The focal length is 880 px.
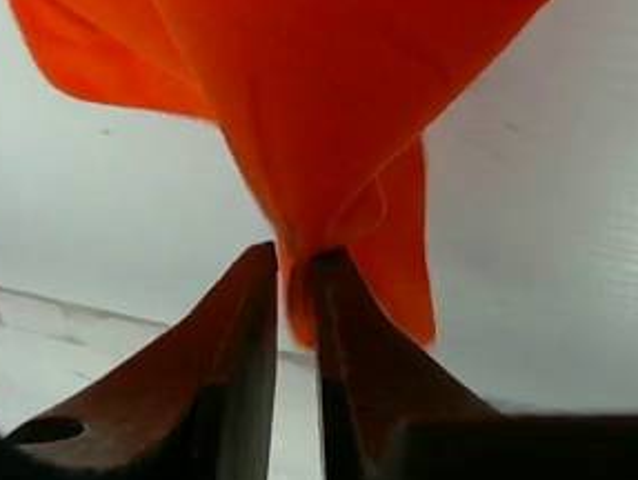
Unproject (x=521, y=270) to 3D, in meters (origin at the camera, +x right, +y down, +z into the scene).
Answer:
(0.053, 0.008, 0.234)

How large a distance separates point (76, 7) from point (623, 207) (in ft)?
0.433

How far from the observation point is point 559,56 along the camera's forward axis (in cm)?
18.0

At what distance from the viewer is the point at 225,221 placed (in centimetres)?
26.8

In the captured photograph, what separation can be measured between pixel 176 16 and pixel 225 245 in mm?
131

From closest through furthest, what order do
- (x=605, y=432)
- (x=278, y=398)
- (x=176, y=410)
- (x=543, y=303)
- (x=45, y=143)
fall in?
1. (x=605, y=432)
2. (x=176, y=410)
3. (x=543, y=303)
4. (x=45, y=143)
5. (x=278, y=398)

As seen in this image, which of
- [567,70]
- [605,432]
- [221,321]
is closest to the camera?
[605,432]

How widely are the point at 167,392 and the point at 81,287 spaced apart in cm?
25.8

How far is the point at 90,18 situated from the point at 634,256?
0.458 feet

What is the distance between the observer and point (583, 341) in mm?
246

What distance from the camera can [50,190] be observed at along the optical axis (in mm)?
292

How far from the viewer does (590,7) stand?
16.9cm

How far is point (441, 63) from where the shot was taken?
152 mm

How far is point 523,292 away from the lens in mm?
240

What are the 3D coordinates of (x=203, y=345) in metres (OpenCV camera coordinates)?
(-0.013, 0.012, 0.100)

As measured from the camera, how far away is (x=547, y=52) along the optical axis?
7.10 inches

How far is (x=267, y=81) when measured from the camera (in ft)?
0.477

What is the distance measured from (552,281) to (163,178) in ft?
0.381

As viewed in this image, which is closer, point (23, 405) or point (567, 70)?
point (567, 70)

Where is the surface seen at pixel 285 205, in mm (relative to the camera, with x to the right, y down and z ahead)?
(-5, -6, 141)

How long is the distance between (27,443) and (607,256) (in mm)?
175

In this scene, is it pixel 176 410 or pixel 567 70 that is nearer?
pixel 176 410

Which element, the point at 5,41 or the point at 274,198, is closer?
the point at 274,198
